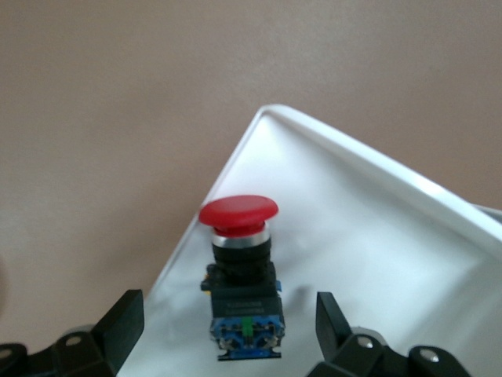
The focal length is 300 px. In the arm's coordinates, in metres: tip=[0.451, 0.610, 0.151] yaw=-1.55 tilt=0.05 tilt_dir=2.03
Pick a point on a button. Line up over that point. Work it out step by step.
Button: pixel (241, 275)
Spot straight below the gripper: (233, 300)
Error right in the picture ≈ 0.005 m
Error up in the picture ≈ 0.020 m
Picture right, in the arm's axes = (cos(yaw), sin(yaw)) = (cos(-1.55), sin(-1.55)) = (0.021, -1.000)
Picture up, in the arm's axes = (-sin(yaw), cos(yaw)) = (1.000, 0.021)
Move = error right · picture right + error up · picture up = 0.005 · (0.021, -1.000) + 0.020 · (1.000, 0.021) = (0.020, -0.005) m
Target = tip + move = (0.451, 0.610) + (0.020, -0.005) = (0.471, 0.605) m
Length of the move = √(0.020² + (-0.005)²) = 0.021 m
Lined up before the move (within 0.02 m)? 0.021 ≥ 0.02, so no
